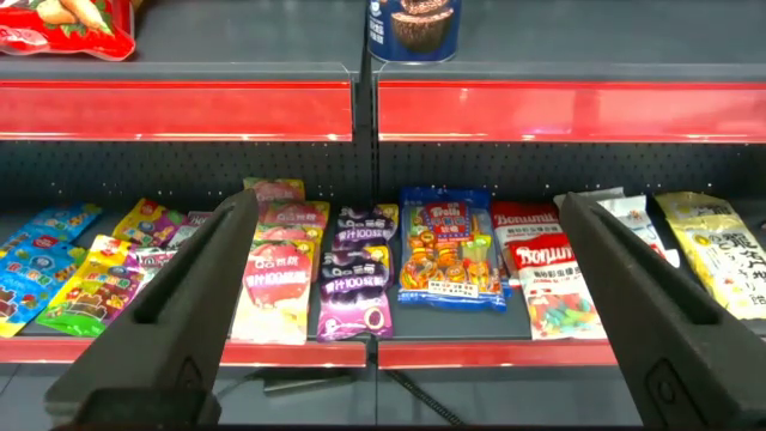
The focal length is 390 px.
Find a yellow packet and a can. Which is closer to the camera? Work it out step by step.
Yellow packet: at (724, 253), depth ≈ 65.9 cm
Can: at (413, 24), depth ≈ 25.1 cm
Comparison: 25.1 < 65.9
Closer to the camera: can
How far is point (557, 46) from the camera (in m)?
0.288
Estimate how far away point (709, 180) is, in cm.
74.8
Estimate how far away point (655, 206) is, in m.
0.751
